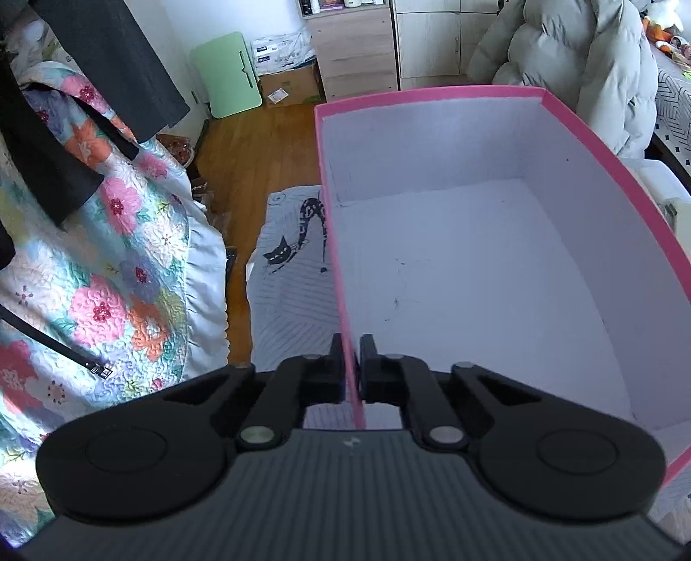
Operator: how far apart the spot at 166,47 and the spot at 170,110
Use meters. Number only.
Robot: 1.45
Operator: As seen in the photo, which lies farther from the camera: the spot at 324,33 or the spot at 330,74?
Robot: spot at 330,74
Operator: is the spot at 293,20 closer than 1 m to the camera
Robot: no
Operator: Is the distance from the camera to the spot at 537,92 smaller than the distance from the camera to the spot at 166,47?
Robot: yes
